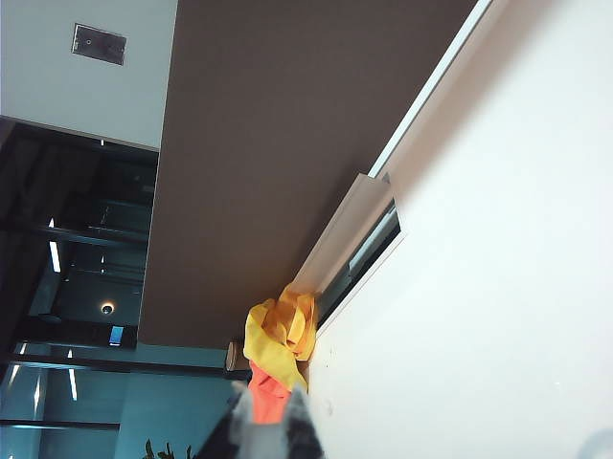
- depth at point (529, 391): 375 millimeters.
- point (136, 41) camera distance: 1990 millimeters.
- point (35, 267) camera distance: 5028 millimeters.
